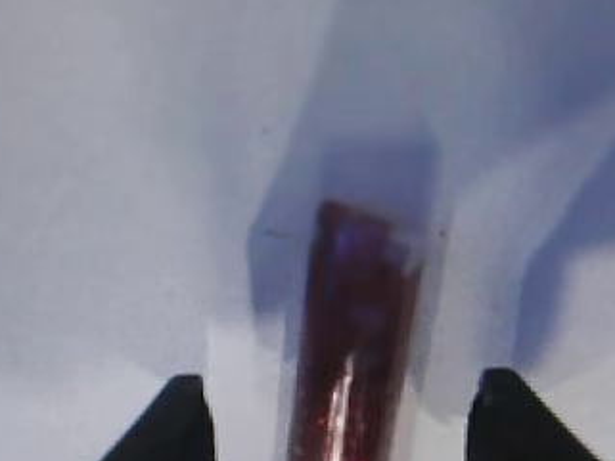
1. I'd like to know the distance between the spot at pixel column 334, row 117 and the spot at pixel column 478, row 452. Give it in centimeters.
4.3 cm
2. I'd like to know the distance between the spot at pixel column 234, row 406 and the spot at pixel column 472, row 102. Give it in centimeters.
5.9 cm
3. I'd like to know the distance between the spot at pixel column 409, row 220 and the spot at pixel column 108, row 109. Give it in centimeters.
4.1 cm
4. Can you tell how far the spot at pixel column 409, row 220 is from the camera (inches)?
4.7 in
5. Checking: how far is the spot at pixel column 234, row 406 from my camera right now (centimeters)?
14.0 cm
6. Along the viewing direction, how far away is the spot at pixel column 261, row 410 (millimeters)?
139 mm
